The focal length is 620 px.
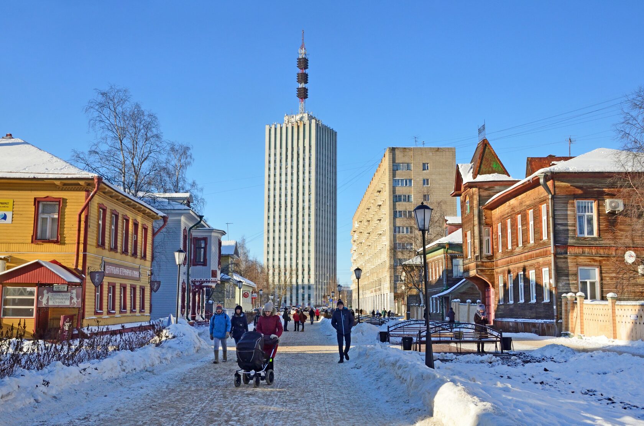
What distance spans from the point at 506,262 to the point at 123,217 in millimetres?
22444

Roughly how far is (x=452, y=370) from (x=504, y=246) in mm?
26104

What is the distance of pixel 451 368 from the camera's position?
13898mm

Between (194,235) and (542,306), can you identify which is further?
(194,235)

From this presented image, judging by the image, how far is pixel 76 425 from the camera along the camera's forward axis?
842cm

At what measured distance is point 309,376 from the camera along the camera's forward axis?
1441 centimetres

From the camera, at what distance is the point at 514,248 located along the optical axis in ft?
119

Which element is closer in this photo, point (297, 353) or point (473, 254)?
point (297, 353)

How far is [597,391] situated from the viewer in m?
11.6

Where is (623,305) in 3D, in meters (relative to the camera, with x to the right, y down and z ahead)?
(11.26, 3.48, 23.14)

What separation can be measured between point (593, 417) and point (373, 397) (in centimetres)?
382

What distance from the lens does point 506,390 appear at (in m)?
10.9

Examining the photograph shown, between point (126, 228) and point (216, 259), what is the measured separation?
1813 cm

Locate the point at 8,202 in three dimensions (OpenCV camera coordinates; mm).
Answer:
(-12478, -419, 24609)

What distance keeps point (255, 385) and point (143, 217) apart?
2395 centimetres

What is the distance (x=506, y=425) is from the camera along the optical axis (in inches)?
264

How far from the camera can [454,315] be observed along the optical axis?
37875mm

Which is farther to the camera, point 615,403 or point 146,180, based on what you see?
point 146,180

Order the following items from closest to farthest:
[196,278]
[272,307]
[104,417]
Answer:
[104,417] < [272,307] < [196,278]

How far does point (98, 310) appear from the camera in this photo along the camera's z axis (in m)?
26.5

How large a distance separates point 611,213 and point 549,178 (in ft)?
11.2

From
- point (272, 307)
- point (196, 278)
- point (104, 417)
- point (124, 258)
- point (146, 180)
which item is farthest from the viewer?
point (196, 278)

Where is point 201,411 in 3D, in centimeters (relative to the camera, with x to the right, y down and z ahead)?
(-183, 303, 944)
